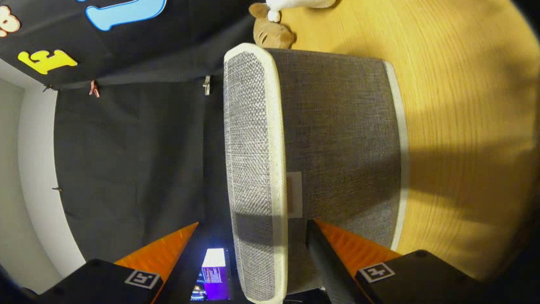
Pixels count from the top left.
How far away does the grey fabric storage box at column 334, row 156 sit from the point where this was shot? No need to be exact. About 16 centimeters.
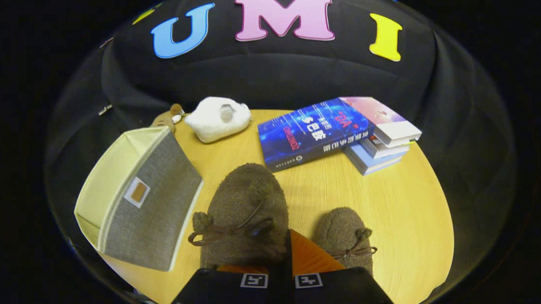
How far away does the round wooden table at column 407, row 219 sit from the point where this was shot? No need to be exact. About 22 centimeters.
